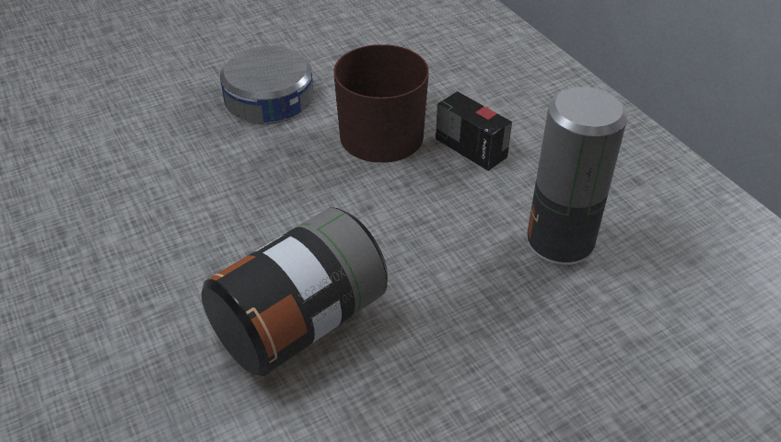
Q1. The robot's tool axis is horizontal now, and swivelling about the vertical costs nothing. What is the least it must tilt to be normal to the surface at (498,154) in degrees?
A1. about 0 deg

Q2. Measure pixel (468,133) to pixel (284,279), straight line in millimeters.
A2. about 250 mm

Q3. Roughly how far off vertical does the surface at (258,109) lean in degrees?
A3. about 0 deg

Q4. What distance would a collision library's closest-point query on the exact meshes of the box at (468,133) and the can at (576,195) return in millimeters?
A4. about 73 mm

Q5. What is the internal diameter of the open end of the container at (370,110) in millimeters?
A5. about 78 mm

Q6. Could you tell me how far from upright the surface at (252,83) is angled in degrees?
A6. about 90 deg

